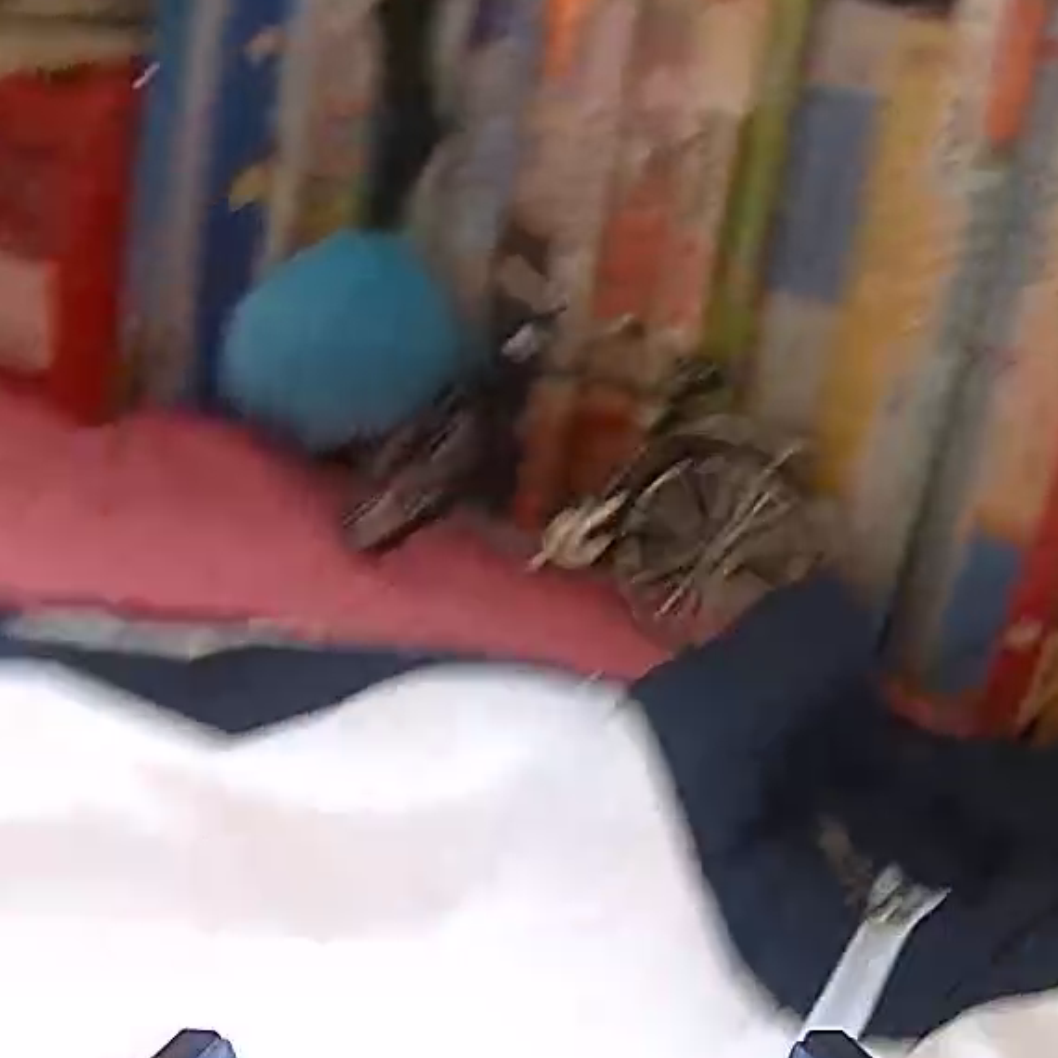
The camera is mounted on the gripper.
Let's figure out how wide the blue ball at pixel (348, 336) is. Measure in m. Around 0.079 m
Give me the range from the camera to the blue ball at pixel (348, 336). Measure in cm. Around 43.5 cm
